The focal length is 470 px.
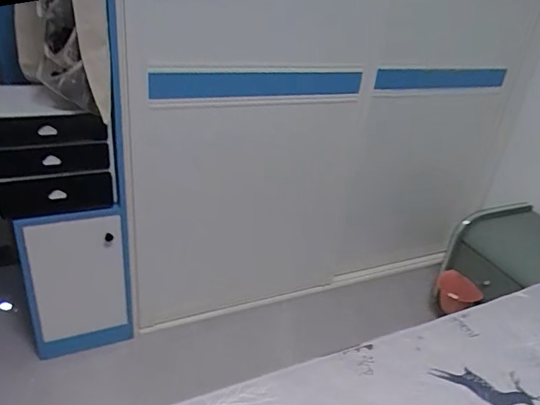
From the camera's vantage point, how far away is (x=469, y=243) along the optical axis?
1804 mm

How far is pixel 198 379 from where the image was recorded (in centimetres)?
182.8

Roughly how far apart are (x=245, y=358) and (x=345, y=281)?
556mm

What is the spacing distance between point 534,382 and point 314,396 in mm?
502

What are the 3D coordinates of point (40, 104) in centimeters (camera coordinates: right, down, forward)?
(-74.0, -31.6, 152.7)

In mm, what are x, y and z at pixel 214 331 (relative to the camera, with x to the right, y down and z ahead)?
(-219, 515, 1871)

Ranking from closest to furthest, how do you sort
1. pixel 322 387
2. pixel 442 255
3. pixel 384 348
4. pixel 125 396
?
pixel 322 387, pixel 384 348, pixel 125 396, pixel 442 255

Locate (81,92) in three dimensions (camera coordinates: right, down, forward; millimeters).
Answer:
(-572, -334, 1434)

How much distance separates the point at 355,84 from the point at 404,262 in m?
0.89

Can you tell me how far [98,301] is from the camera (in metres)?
1.73

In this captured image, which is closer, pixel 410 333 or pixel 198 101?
pixel 410 333

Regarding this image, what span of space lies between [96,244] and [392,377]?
1110 mm

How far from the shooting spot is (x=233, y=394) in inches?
38.55

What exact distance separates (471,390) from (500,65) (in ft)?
3.94

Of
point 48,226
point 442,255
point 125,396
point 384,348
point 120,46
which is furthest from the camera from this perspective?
point 442,255

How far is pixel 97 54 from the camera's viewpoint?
1.36 meters

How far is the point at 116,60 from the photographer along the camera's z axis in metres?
1.42

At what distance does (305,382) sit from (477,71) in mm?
1319

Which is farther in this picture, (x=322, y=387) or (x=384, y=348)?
(x=384, y=348)

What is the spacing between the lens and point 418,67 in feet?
5.52

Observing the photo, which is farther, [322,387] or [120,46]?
[120,46]

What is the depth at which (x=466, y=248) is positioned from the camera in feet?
5.92

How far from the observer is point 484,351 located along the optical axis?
1.10 m
